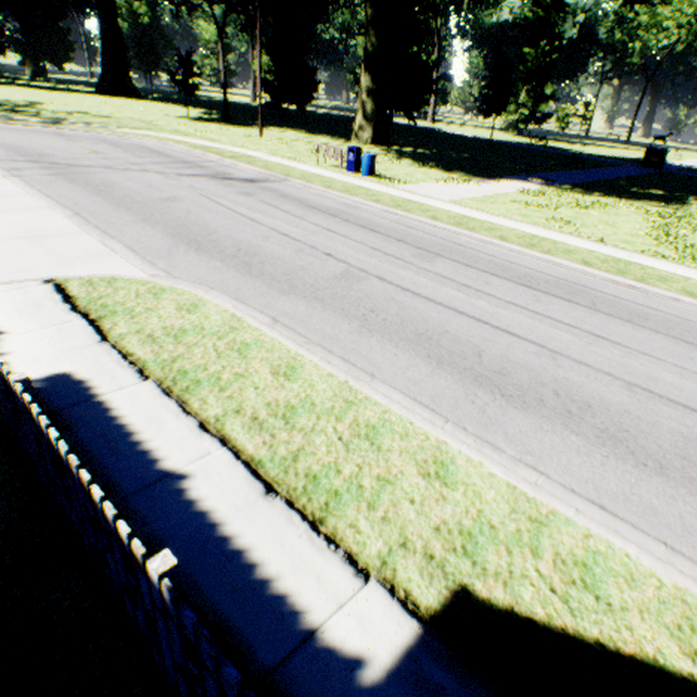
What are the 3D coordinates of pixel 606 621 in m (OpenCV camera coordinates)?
(2.14, 2.25, 3.81)

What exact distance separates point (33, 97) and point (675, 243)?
5084 centimetres

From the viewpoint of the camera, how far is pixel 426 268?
11556mm

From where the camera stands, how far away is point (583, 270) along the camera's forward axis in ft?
40.7

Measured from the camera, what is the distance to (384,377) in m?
7.11

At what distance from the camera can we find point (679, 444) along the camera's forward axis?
6.04 meters

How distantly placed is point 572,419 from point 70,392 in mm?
6529

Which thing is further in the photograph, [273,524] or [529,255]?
[529,255]

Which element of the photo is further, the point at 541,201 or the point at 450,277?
the point at 541,201

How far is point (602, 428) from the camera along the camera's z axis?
6278mm

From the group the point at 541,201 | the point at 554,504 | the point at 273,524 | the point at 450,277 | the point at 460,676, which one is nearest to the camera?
the point at 460,676

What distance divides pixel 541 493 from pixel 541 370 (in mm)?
3009

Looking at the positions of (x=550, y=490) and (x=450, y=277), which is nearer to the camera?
(x=550, y=490)

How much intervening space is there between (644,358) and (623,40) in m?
90.1

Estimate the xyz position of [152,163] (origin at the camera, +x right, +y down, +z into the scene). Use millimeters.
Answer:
(-8218, -7911, 20872)

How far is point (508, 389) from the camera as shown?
7.00m

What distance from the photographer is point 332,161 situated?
26300 mm

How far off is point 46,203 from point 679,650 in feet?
53.3

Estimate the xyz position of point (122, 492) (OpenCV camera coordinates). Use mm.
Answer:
(-2138, 1369, 4838)

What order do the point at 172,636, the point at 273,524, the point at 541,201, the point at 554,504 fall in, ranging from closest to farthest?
the point at 172,636
the point at 273,524
the point at 554,504
the point at 541,201

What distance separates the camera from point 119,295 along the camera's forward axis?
8.74 m

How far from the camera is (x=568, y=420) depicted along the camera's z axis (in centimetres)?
639

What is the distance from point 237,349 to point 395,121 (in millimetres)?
69850
